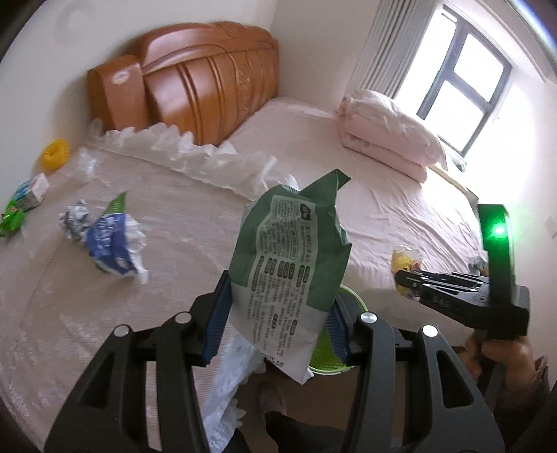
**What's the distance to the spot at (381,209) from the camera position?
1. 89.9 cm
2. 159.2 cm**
1

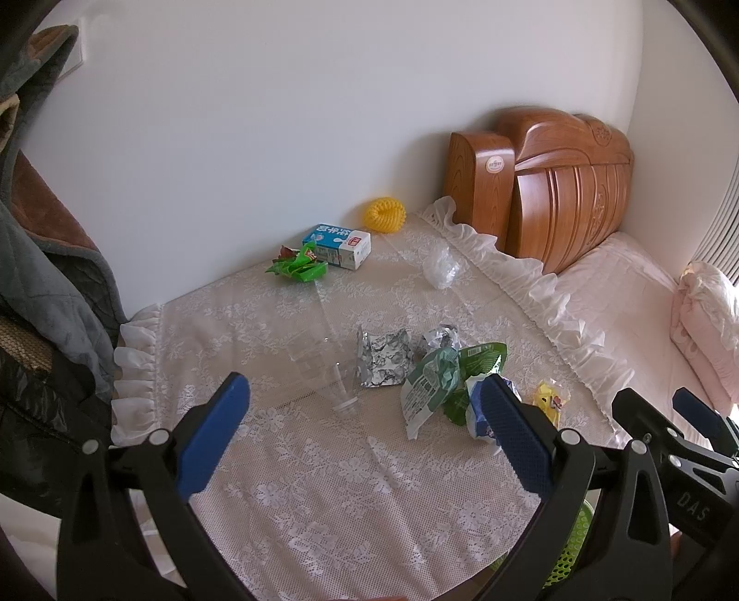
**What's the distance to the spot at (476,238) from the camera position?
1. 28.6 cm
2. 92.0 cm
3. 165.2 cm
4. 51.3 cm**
4

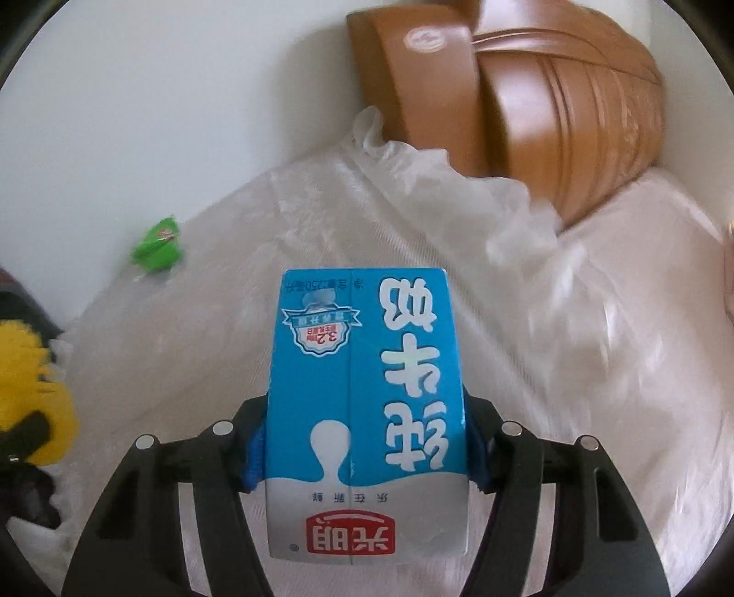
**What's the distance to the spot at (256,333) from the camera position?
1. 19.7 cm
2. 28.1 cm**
1

